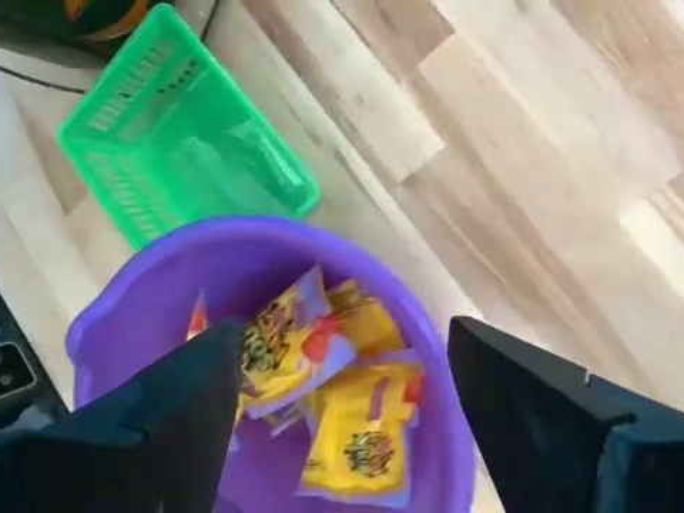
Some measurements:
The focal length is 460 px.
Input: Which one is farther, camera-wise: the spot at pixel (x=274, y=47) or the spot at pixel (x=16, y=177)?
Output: The spot at pixel (x=16, y=177)
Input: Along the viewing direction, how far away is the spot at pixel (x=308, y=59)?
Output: 11.8 inches
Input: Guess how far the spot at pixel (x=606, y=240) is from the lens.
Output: 10.3 inches
